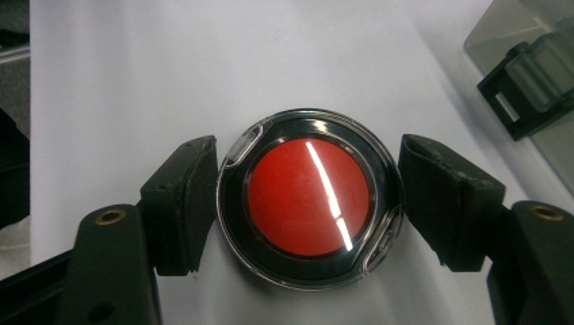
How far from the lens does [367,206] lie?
8.6cm

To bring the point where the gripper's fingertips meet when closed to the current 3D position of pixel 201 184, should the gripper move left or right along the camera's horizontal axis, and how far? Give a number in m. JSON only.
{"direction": "left", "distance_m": 0.032}

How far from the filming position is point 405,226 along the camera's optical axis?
3.90 inches

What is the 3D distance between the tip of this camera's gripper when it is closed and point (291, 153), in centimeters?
2.2

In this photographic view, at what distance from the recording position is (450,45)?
0.443 ft

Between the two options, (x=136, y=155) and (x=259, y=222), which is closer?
(x=259, y=222)

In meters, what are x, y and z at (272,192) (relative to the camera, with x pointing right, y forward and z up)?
(-0.004, 0.088, -0.009)

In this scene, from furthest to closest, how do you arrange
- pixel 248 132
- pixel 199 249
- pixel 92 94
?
pixel 92 94
pixel 248 132
pixel 199 249

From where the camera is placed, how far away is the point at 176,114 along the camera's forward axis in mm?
120

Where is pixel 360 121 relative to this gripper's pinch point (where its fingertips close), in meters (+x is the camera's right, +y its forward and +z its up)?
(0.021, 0.006, 0.023)

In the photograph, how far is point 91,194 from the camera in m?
0.11

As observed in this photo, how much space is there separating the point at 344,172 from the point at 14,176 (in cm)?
36.4

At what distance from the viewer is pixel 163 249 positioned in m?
0.07

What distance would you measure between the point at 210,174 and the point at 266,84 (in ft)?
0.18

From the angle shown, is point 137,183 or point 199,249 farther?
point 137,183

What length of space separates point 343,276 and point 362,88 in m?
0.08

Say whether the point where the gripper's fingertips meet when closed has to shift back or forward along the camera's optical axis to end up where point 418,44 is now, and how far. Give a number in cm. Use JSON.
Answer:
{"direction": "forward", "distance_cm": 2.3}

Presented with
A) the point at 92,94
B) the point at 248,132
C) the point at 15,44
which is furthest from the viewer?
the point at 15,44

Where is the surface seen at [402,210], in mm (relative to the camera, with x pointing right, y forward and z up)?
(34, 85, -14)

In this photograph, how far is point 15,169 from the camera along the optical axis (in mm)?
302

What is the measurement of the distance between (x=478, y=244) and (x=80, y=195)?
0.12 m

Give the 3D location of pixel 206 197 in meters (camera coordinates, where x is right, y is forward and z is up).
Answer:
(-0.023, 0.083, -0.010)

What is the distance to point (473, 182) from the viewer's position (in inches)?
2.48

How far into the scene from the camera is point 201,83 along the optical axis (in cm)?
12.6

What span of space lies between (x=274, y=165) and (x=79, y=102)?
9.2cm

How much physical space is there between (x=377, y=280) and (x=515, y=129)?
76 millimetres

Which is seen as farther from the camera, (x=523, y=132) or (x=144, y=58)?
(x=144, y=58)
